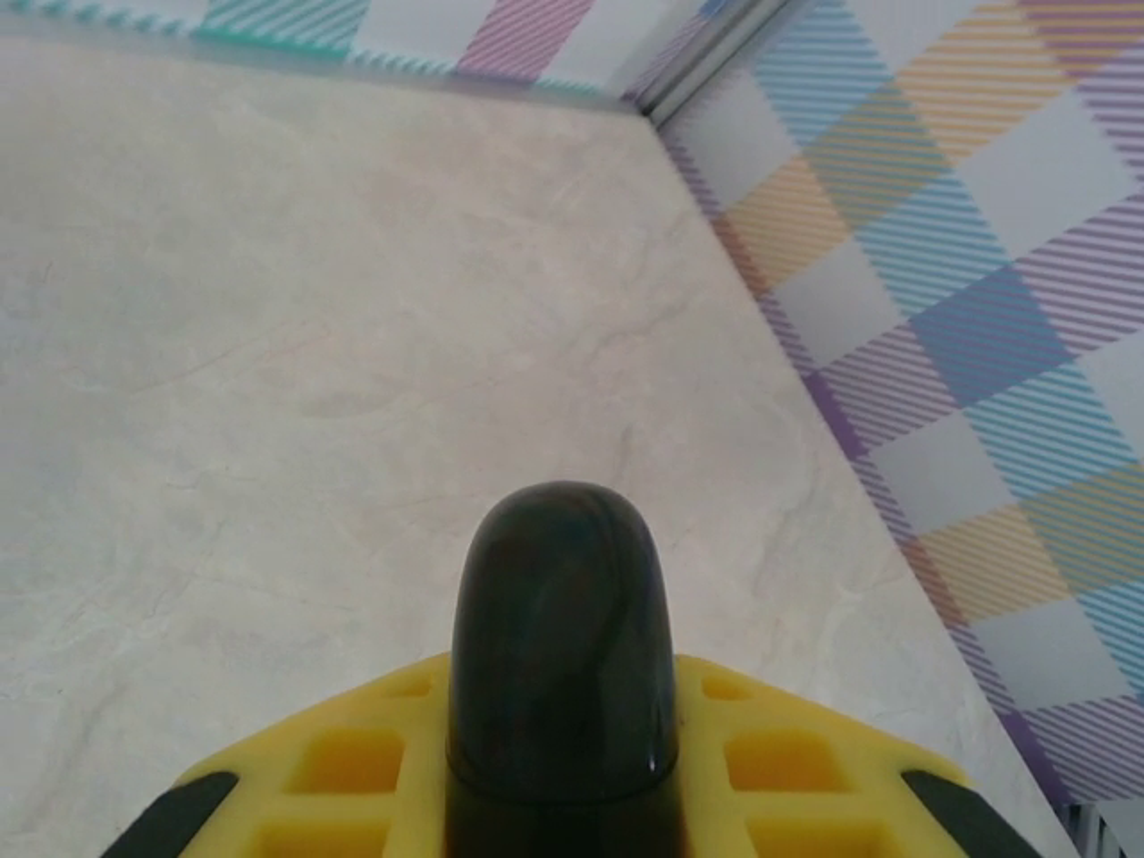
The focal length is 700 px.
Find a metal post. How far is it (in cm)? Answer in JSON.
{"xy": [706, 54], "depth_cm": 61.9}
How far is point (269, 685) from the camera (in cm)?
23.7
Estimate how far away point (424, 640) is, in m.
0.280
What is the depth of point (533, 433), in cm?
36.8
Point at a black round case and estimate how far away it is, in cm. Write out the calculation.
Position in the image: (563, 653)
Edge pixels: (451, 670), (672, 670)
Size in pixels = 672 − 451 = 221 px
Actual size ≈ 2.1 cm
Depth = focal length × actual size ÷ size in pixels = 700 × 2.1 ÷ 221 = 6.7 cm
